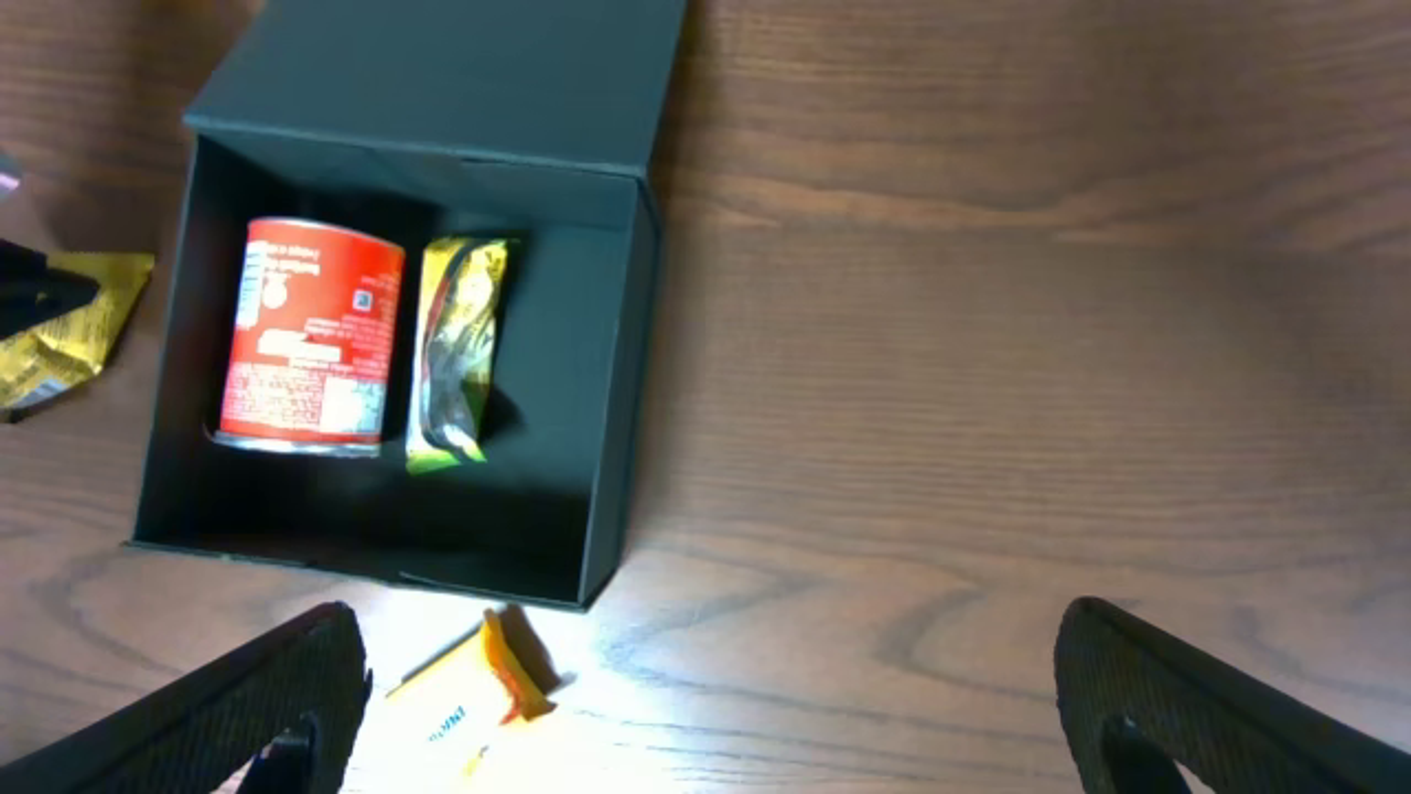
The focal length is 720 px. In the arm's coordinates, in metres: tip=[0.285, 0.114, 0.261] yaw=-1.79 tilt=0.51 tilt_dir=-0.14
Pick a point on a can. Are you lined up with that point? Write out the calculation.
Can: at (320, 279)
Spot straight below the gripper: (723, 504)
Error right in the image ~ -0.175 m
Error up in the image ~ 0.100 m
Image right, in the arm's axes = (cos(yaw), sin(yaw)) = (cos(-1.79), sin(-1.79)) = (-0.217, -0.976)
Image up, in the arm's axes = (-sin(yaw), cos(yaw)) = (0.976, -0.217)
Move = error right * image right + error up * image up = -0.175 * (-0.217, -0.976) + 0.100 * (0.976, -0.217) = (0.136, 0.149) m
New position = tip + move = (0.285, 0.114) + (0.136, 0.149) = (0.421, 0.263) m
Length of the move = sqrt(0.136**2 + 0.149**2) = 0.202 m
Lined up (within 0.02 m)? 0.202 >= 0.02, so no
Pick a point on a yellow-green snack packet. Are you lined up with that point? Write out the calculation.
Yellow-green snack packet: at (464, 261)
Spot straight below the gripper: (723, 504)
Error right in the image ~ -0.123 m
Error up in the image ~ 0.115 m
Image right, in the arm's axes = (cos(yaw), sin(yaw)) = (cos(-1.79), sin(-1.79)) = (-0.217, -0.976)
Image up, in the arm's axes = (-sin(yaw), cos(yaw)) = (0.976, -0.217)
Move = error right * image right + error up * image up = -0.123 * (-0.217, -0.976) + 0.115 * (0.976, -0.217) = (0.139, 0.095) m
New position = tip + move = (0.285, 0.114) + (0.139, 0.095) = (0.424, 0.209) m
Length of the move = sqrt(0.139**2 + 0.095**2) = 0.168 m
Lined up (within 0.02 m)? 0.168 >= 0.02, so no
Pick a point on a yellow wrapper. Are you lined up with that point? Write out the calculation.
Yellow wrapper: at (51, 353)
Spot straight below the gripper: (723, 504)
Error right in the image ~ -0.334 m
Error up in the image ~ 0.072 m
Image right, in the arm's axes = (cos(yaw), sin(yaw)) = (cos(-1.79), sin(-1.79)) = (-0.217, -0.976)
Image up, in the arm's axes = (-sin(yaw), cos(yaw)) = (0.976, -0.217)
Move = error right * image right + error up * image up = -0.334 * (-0.217, -0.976) + 0.072 * (0.976, -0.217) = (0.143, 0.310) m
New position = tip + move = (0.285, 0.114) + (0.143, 0.310) = (0.428, 0.424) m
Length of the move = sqrt(0.143**2 + 0.310**2) = 0.341 m
Lined up (within 0.02 m)? 0.341 >= 0.02, so no
